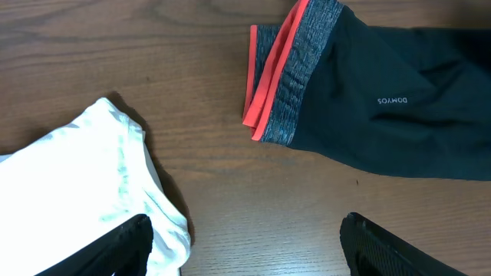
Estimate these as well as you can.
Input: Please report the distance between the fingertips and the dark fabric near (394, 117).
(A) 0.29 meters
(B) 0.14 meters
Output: A
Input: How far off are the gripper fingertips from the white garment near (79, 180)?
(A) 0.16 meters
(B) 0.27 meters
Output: B
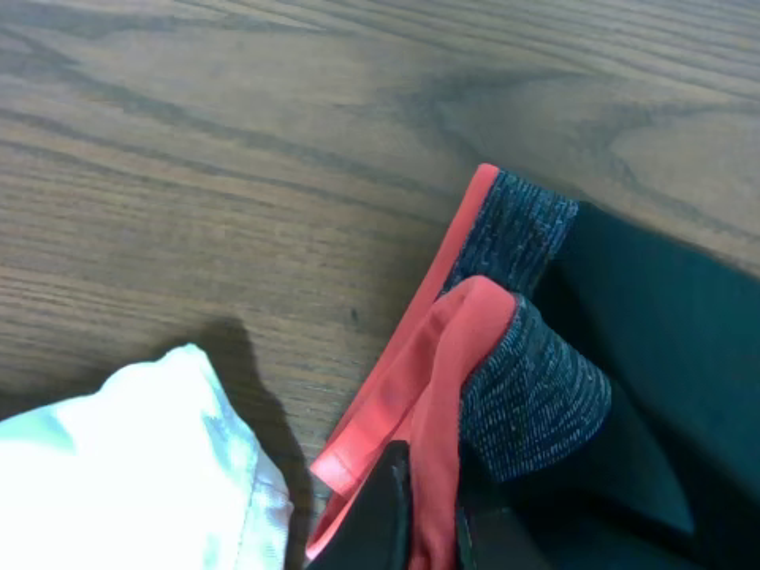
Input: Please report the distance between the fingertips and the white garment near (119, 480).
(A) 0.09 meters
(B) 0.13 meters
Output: B
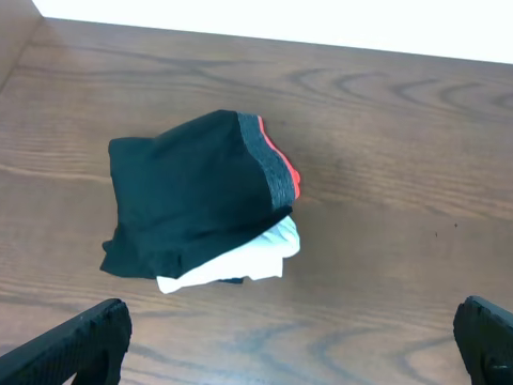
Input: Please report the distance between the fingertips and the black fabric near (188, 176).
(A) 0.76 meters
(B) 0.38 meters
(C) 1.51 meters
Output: B
